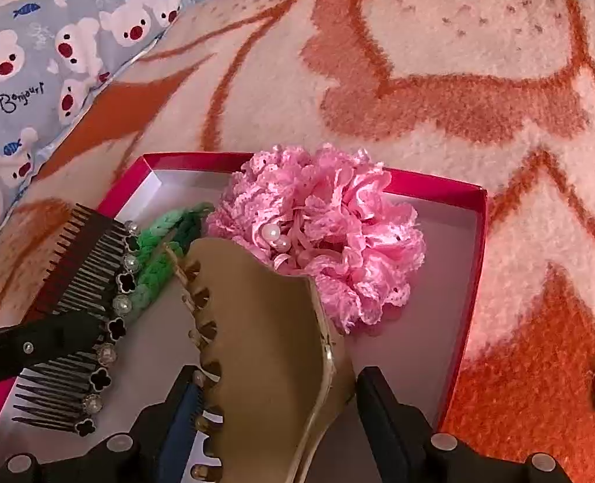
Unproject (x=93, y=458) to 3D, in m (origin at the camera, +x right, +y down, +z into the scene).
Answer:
(-0.046, 0.048, 0.060)

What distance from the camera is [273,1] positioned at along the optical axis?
320 mm

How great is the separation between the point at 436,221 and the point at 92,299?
17.3 centimetres

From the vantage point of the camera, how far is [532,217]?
158 mm

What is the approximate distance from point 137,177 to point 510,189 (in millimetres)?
230

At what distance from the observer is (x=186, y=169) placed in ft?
0.723

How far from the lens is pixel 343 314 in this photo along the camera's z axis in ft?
0.404

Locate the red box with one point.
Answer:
[468, 289]

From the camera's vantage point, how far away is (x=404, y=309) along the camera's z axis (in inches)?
5.62

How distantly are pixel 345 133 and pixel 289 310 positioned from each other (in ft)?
0.483

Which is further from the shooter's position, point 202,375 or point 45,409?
point 45,409

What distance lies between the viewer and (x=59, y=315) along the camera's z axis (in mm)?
133

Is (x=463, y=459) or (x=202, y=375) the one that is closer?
(x=463, y=459)

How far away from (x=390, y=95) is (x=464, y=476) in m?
0.225

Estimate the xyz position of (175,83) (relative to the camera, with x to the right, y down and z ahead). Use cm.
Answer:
(-11.9, -16.2, 32.1)

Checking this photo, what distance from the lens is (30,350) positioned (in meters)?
0.116

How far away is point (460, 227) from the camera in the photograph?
0.149 meters

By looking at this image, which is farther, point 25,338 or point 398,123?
point 398,123
